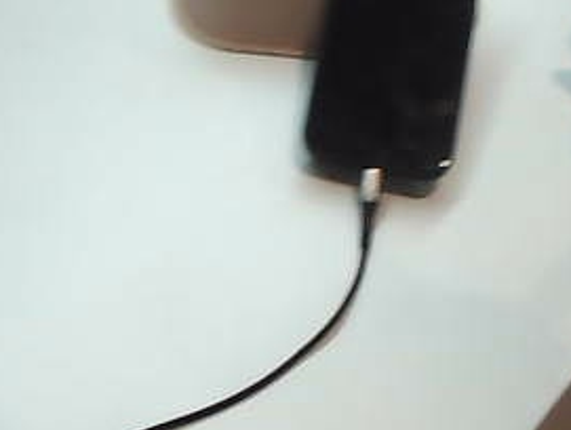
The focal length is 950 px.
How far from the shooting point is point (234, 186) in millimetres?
510

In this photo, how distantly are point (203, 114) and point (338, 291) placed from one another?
133 mm

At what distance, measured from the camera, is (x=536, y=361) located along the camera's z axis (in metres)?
0.47

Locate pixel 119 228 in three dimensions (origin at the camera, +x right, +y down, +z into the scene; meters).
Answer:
(-0.085, 0.007, 0.485)

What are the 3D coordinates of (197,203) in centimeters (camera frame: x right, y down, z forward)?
(-4.6, -0.6, 50.1)

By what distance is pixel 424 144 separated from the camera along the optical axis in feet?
1.67

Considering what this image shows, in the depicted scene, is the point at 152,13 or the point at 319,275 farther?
the point at 152,13

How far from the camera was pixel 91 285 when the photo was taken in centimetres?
46.4

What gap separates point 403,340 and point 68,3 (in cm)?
28.6

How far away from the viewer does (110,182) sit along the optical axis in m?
0.50

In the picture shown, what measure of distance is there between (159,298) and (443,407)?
5.76 inches

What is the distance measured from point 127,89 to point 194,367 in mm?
178

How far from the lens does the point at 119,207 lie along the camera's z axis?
493 mm

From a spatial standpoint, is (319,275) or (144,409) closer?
(144,409)

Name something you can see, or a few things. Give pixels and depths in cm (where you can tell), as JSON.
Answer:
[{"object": "phone", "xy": [399, 24], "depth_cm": 52.4}, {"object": "cable", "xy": [218, 405]}]

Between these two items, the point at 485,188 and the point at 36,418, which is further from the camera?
the point at 485,188

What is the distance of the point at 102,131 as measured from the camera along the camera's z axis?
521 millimetres

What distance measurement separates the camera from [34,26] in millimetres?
561
